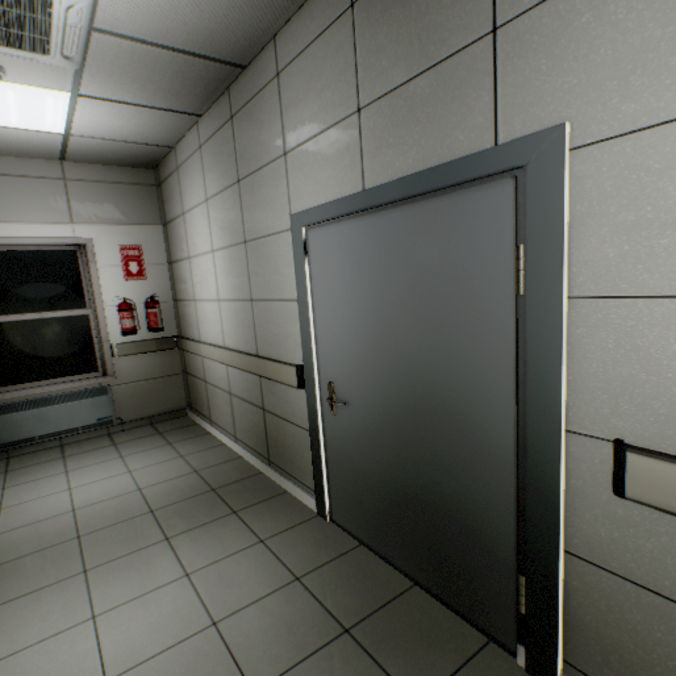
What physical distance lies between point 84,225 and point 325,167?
13.1 feet

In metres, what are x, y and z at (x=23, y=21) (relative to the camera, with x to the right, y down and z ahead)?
(-1.70, -1.71, 2.41)

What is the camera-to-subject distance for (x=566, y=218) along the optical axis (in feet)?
4.60

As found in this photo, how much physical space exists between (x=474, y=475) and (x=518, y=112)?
4.86 ft

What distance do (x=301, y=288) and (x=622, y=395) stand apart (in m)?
2.02

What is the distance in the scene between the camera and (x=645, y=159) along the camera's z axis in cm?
121

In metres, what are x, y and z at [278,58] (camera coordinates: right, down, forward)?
(-0.38, -1.80, 2.79)

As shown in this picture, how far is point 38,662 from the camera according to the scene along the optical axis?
2082mm

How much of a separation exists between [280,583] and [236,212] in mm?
2854

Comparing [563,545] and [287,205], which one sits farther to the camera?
[287,205]

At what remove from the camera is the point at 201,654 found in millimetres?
2028

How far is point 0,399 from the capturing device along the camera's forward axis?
4.79m

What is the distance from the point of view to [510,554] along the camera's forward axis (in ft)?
5.78

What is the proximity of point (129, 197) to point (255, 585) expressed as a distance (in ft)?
16.0

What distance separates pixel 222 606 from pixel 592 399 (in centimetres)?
218

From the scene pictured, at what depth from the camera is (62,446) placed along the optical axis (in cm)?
517

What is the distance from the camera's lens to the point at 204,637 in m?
2.13

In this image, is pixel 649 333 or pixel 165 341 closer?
pixel 649 333

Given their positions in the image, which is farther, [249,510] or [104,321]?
[104,321]

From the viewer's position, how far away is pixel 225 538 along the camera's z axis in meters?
2.97

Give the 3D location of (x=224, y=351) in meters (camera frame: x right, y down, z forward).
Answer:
(-1.14, 0.14, 4.30)

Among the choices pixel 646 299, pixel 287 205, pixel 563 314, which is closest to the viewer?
pixel 646 299

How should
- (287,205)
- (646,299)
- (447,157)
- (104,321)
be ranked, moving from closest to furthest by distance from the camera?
1. (646,299)
2. (447,157)
3. (287,205)
4. (104,321)
